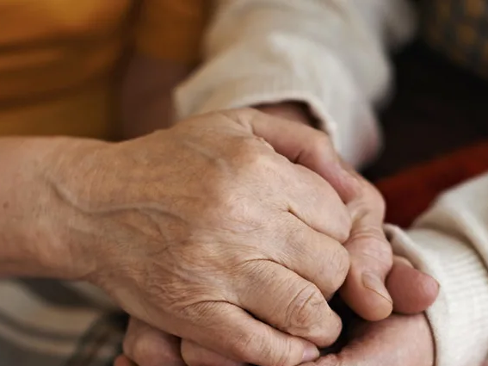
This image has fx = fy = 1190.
the ribbed cuff at pixel (x=454, y=305) depth estimate - 47 cm
the knit sweater cuff at pixel (x=283, y=89) end-to-end length - 9 cm
the knit sweater cuff at pixel (x=283, y=89) z distance from camera - 52 cm
